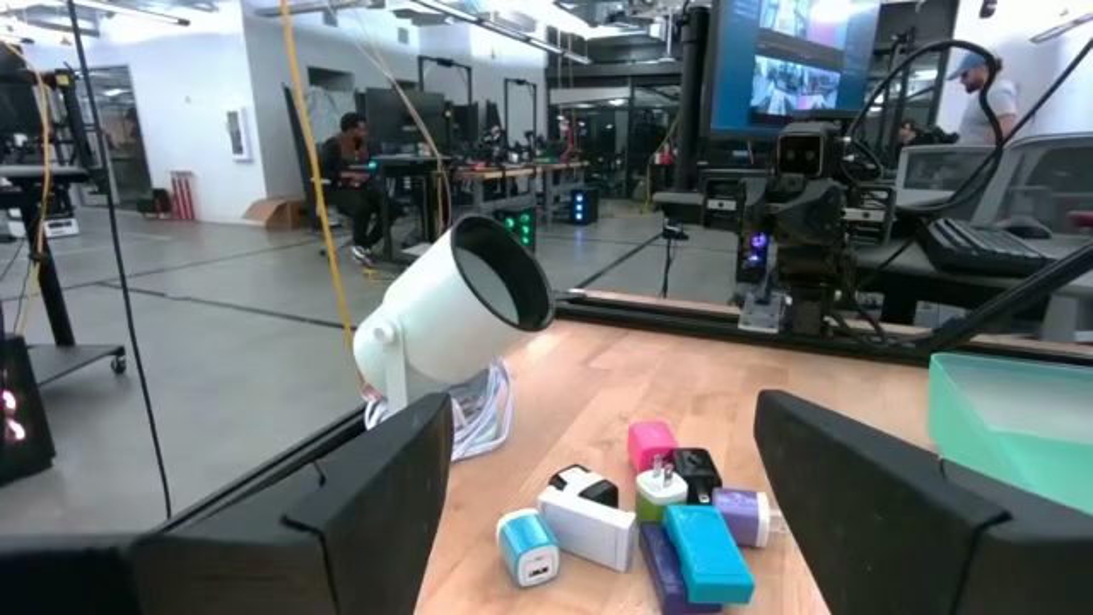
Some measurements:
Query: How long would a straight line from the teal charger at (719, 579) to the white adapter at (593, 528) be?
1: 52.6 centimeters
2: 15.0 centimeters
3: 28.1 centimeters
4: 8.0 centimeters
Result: 4
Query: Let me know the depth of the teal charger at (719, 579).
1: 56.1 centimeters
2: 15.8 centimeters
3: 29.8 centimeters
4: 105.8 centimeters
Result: 3
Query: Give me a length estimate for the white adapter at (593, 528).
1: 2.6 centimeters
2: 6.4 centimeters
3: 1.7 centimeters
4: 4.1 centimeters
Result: 2
